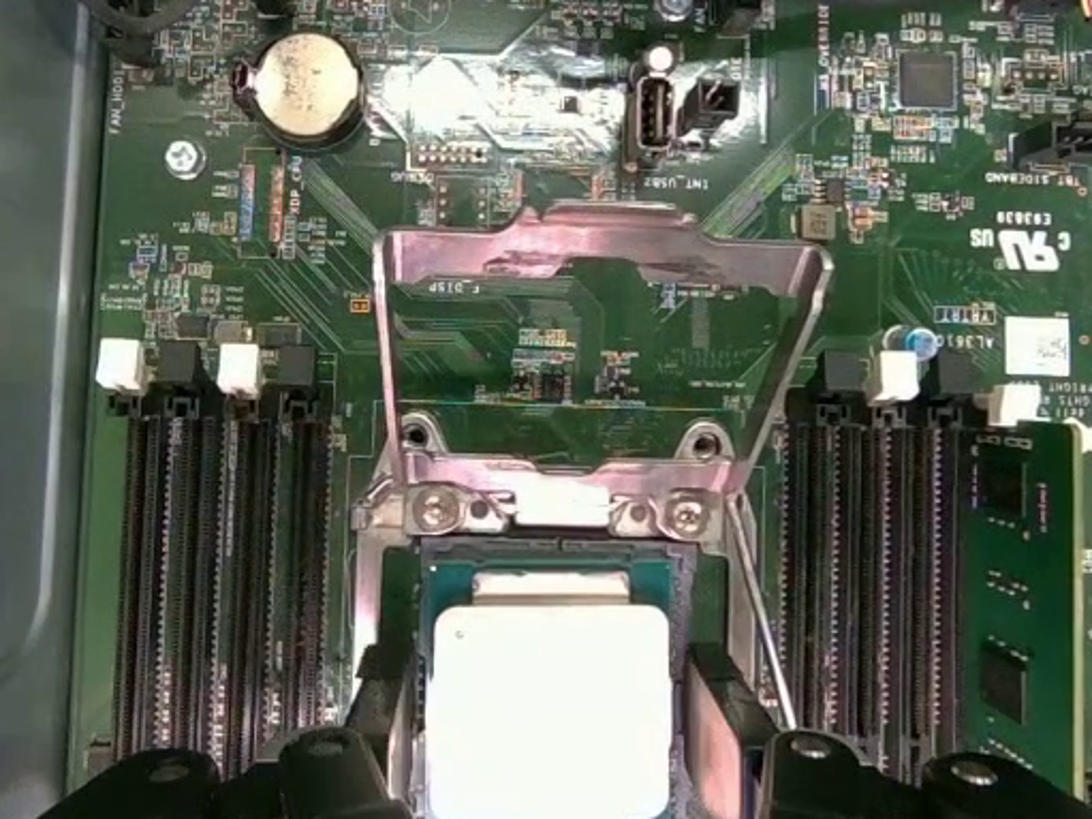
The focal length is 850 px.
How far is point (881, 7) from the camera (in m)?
0.17
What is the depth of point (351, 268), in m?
0.16
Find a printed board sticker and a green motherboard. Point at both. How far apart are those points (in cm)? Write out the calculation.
Printed board sticker: pixel (1037, 343), depth ≈ 16.6 cm
Green motherboard: pixel (526, 101), depth ≈ 16.6 cm
Offset across the image ≈ 11.2 cm
Depth offset = 16.6 − 16.6 = 0.0 cm
Distance = √(offset across the image² + depth offset²) = √(11.2² + 0.0²) = 11.2 cm
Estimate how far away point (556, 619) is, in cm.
14.8
